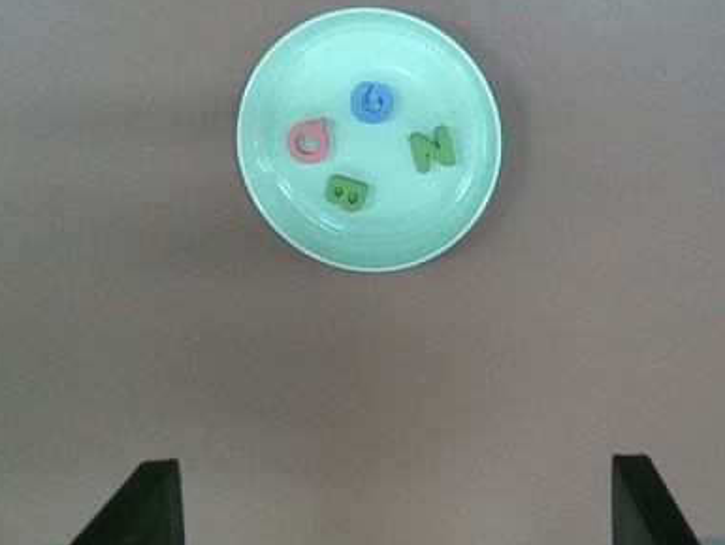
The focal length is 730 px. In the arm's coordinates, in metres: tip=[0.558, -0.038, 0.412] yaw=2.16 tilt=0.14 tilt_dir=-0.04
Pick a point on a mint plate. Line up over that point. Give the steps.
Mint plate: at (290, 82)
Going straight down, the gripper lands at: (468, 163)
Offset right in the picture ≈ -0.133 m
Offset up in the picture ≈ 0.064 m
Picture right, in the arm's axes = (cos(yaw), sin(yaw)) = (cos(2.16), sin(2.16)) = (-0.556, 0.831)
Picture up, in the arm's axes = (-sin(yaw), cos(yaw)) = (-0.831, -0.556)
Move = offset right · picture right + offset up · picture up = -0.133 · (-0.556, 0.831) + 0.064 · (-0.831, -0.556) = (0.021, -0.146) m
Goal = tip + move = (0.558, -0.038) + (0.021, -0.146) = (0.579, -0.184) m
Distance to move = √(0.021² + (-0.146)²) = 0.148 m
Already lined up (within 0.02 m)? 0.148 ≥ 0.02, so no
